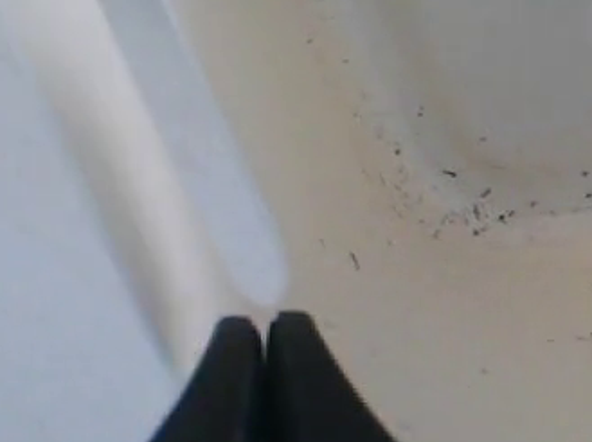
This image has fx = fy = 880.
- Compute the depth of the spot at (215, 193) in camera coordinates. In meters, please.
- 0.27 meters
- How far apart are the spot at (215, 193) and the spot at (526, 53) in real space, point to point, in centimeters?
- 10 centimeters
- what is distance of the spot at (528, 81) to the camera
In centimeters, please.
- 25 centimeters
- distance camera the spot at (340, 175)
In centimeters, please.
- 26 centimeters
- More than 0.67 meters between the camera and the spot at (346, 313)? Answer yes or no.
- no
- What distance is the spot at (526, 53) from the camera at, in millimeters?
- 249 millimeters
